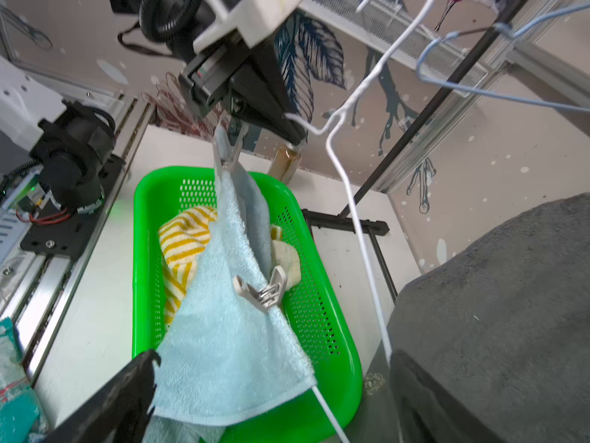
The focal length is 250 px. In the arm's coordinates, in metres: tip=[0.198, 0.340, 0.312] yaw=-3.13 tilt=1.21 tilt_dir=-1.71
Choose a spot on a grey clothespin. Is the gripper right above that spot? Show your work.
Grey clothespin: pixel (263, 295)
Going straight down, the gripper lands at: (199, 413)
Gap right in the image ≈ 0.022 m
Gap up in the image ≈ 0.065 m
Image right, in the arm's axes = (cos(yaw), sin(yaw)) = (cos(-3.13), sin(-3.13)) = (-1.000, -0.012)
Image up, in the arm's axes = (-sin(yaw), cos(yaw)) = (0.012, -1.000)
Move = gap right × image right + gap up × image up = 0.022 × (-1.000, -0.012) + 0.065 × (0.012, -1.000) = (-0.021, -0.065) m
Target = tip + move = (0.198, 0.340) + (-0.021, -0.065) = (0.177, 0.275) m
Distance to move = √((-0.021)² + (-0.065)²) = 0.068 m
Lined up (within 0.02 m)? 0.068 ≥ 0.02, so no
